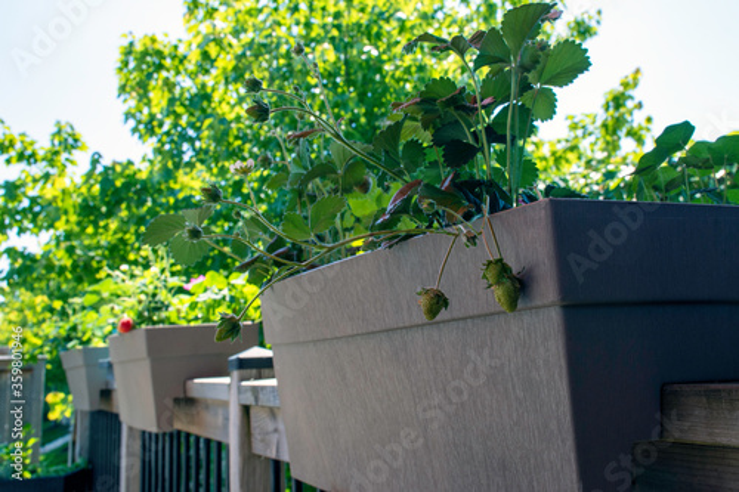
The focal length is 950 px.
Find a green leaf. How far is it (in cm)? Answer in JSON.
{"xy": [562, 65], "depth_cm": 105.9}
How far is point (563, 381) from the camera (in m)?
0.92
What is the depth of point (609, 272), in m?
0.93
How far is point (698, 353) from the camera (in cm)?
95.8
